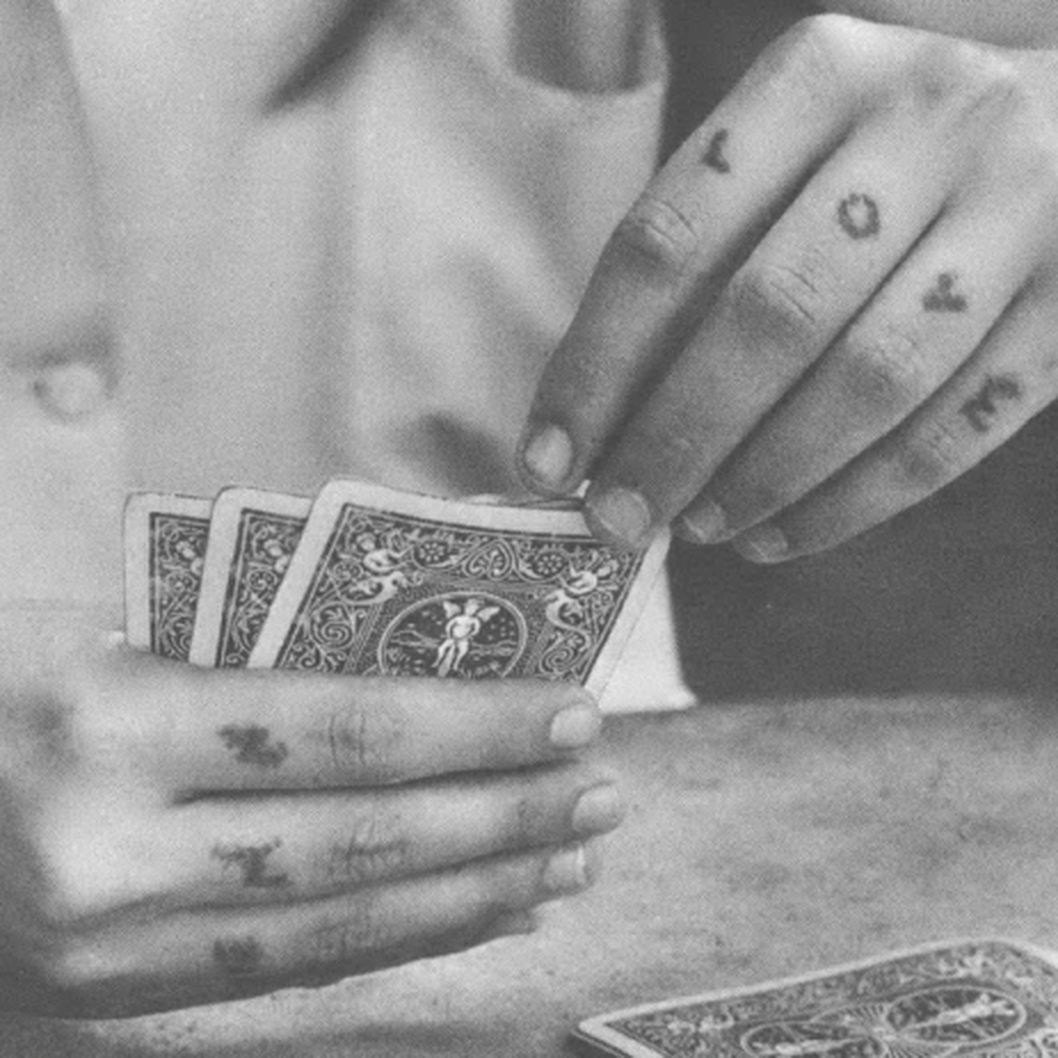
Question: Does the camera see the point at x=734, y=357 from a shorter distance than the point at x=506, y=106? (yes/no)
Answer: yes

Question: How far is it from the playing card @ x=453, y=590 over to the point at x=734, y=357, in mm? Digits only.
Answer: 64

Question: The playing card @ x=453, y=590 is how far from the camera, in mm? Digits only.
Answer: 520

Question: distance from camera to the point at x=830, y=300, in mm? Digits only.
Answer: 501

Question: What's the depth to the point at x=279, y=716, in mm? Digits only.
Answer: 510

